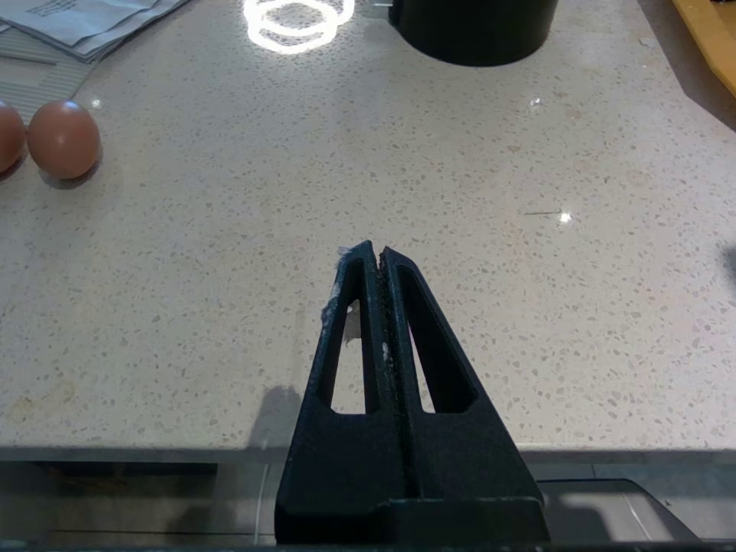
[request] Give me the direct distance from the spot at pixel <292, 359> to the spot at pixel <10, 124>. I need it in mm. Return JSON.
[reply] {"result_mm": 263}
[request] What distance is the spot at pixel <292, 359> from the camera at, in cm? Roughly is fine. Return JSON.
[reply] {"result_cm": 28}
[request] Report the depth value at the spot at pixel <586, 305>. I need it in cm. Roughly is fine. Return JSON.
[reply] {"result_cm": 31}
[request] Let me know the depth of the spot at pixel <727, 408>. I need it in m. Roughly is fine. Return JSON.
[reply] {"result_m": 0.28}
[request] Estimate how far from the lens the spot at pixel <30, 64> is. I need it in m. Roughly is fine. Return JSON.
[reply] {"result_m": 0.40}
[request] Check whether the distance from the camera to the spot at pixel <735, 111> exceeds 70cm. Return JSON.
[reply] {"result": false}
